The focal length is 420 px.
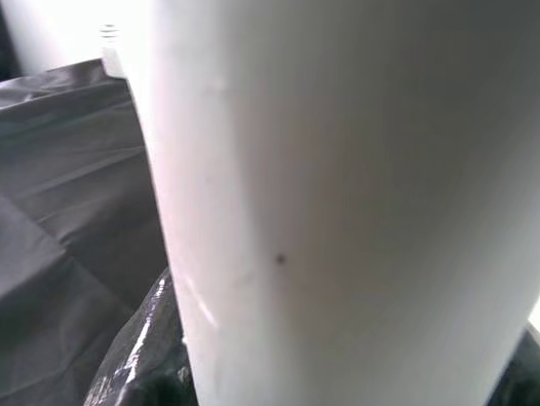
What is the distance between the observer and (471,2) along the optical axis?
1.52 inches

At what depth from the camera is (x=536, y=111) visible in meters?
0.044

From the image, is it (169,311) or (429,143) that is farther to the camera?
(169,311)

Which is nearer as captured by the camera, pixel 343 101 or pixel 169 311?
pixel 343 101

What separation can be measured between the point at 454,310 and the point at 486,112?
2.7 cm

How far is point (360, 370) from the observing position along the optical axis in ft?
0.188

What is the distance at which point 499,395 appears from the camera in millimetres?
61

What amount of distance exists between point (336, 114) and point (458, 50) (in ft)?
0.043

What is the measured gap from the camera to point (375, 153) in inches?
1.75

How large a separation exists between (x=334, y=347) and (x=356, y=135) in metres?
0.030

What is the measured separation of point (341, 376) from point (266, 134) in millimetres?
36

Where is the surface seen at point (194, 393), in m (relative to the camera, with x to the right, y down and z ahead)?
(-0.011, 0.028, 0.060)

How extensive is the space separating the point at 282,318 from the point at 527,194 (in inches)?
1.33

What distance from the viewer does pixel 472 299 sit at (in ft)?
0.179

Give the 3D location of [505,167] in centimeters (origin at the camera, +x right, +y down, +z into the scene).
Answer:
(2.6, -0.4, 4.6)

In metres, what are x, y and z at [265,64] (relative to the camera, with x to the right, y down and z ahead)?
(0.000, -0.014, 0.043)

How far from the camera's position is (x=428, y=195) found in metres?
0.047

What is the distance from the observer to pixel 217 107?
46 mm

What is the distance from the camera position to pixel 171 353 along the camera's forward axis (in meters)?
0.061

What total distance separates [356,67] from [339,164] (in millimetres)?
10
